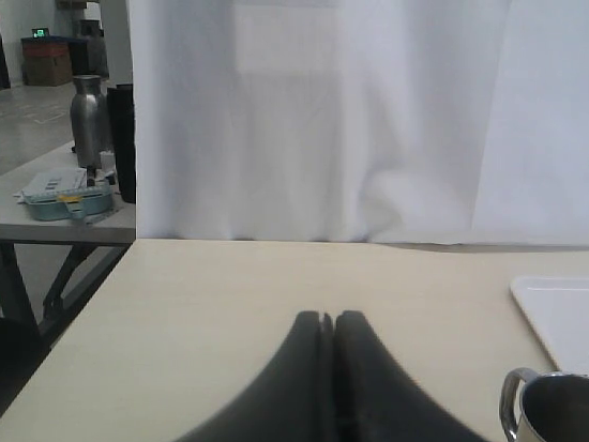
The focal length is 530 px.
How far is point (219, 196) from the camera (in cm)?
70.2
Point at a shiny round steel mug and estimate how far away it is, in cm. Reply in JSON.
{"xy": [583, 430], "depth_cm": 32.8}
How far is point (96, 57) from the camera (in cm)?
510.4
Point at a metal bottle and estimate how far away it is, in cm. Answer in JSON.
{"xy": [88, 107], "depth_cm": 102.3}
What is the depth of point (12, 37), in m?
4.92
